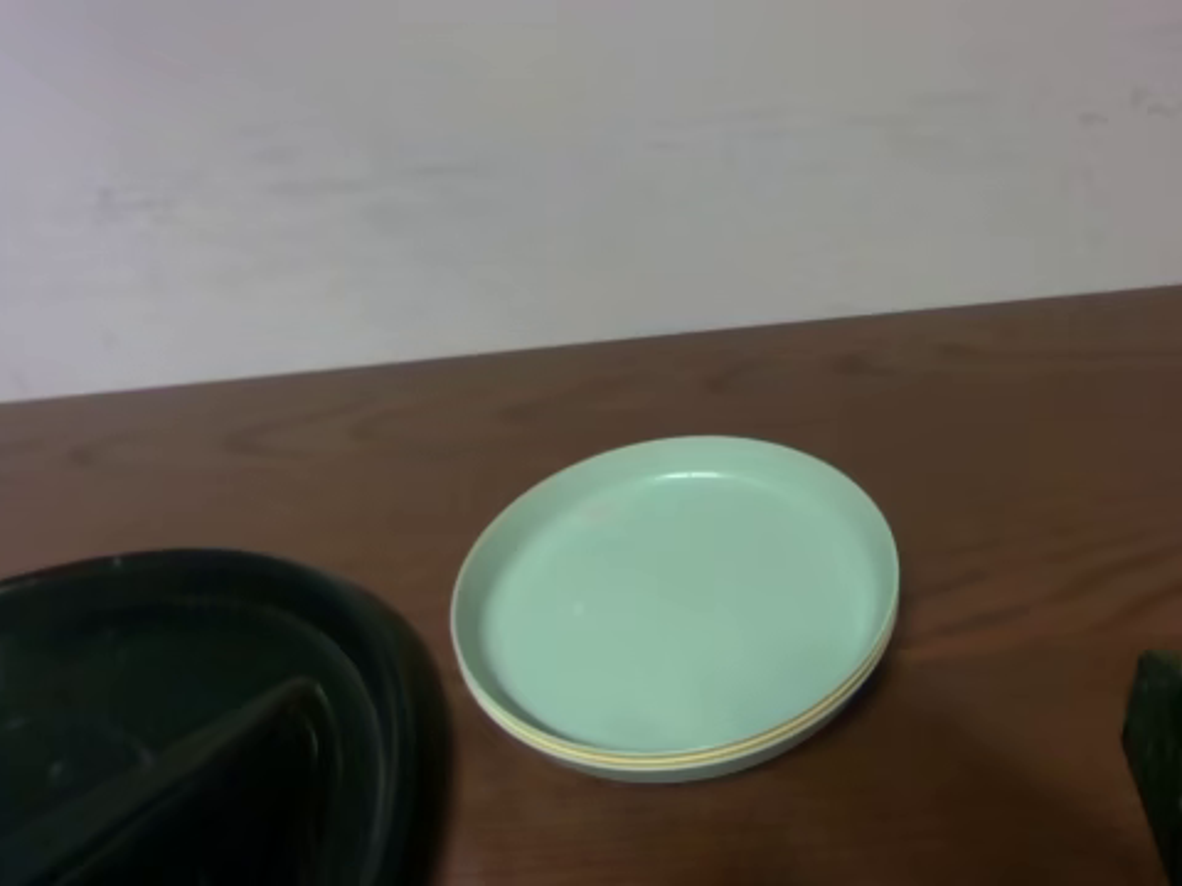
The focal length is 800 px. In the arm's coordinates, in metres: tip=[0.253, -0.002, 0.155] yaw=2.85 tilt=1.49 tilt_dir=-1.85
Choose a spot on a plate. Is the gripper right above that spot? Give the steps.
Plate: pixel (678, 582)
Going straight down, the gripper lands: below the picture
Error right in the picture ~ -0.029 m
Error up in the picture ~ 0.208 m
Picture right, in the arm's axes = (cos(yaw), sin(yaw)) = (cos(2.85), sin(2.85)) = (-0.958, 0.287)
Picture up, in the arm's axes = (-sin(yaw), cos(yaw)) = (-0.287, -0.958)
Move = error right * picture right + error up * picture up = -0.029 * (-0.958, 0.287) + 0.208 * (-0.287, -0.958) = (-0.032, -0.208) m
Target = tip + move = (0.253, -0.002) + (-0.032, -0.208) = (0.221, -0.210) m
Distance to move = sqrt((-0.032)**2 + (-0.208)**2) = 0.210 m
Lined up (within 0.02 m)? 0.210 >= 0.02, so no
